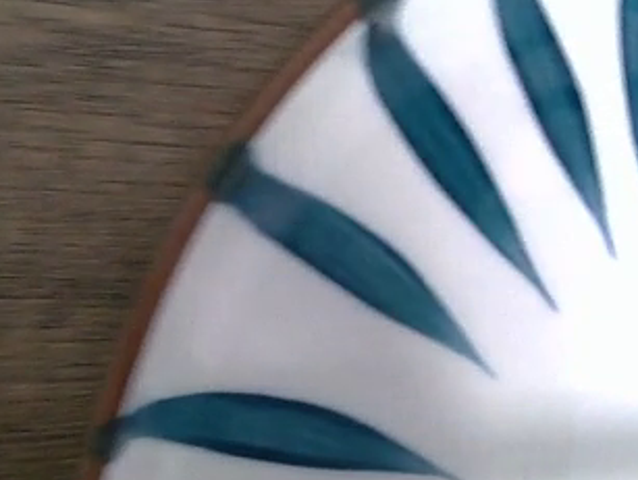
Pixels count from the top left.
Input: please estimate depth for pixel (343,418)
Output: ~10.8 centimetres
Input: Let me check the distance from pixel (210,393) to pixel (150,15).
Output: ~4.9 centimetres
Input: What's the depth to pixel (585,63)?
Output: ~12.1 centimetres
Input: Q: distance between pixel (585,63) and pixel (379,287)?
Output: ~4.5 centimetres
Input: Let me know the depth of pixel (456,466).
Output: ~11.4 centimetres
Input: Check: pixel (310,206) nearer than 4 centimetres to camera?
Output: no
